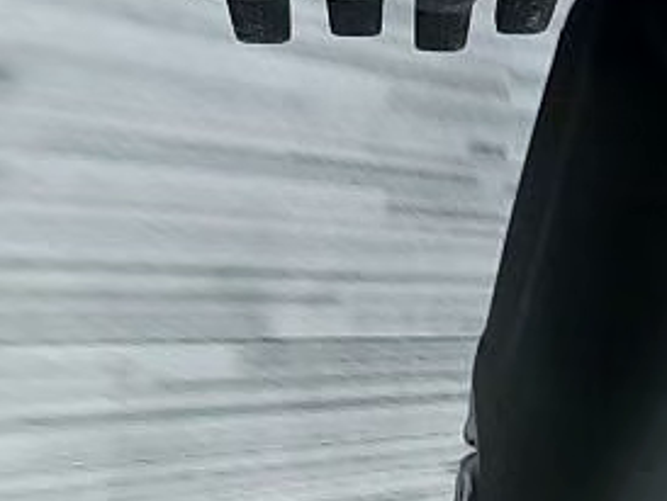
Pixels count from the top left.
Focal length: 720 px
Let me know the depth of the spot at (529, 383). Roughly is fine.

0.06m.

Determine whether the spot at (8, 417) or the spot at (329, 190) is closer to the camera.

The spot at (8, 417).

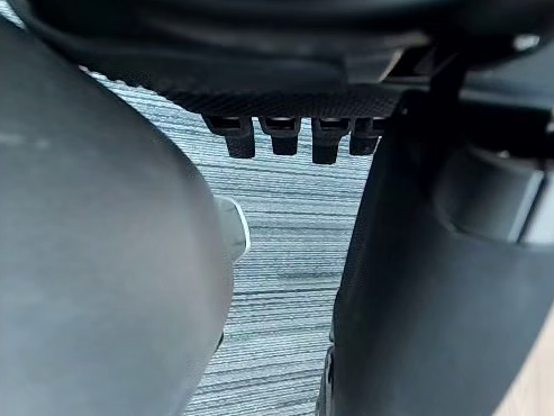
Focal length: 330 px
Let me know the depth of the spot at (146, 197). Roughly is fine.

0.07m.

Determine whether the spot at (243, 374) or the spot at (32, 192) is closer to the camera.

The spot at (32, 192).

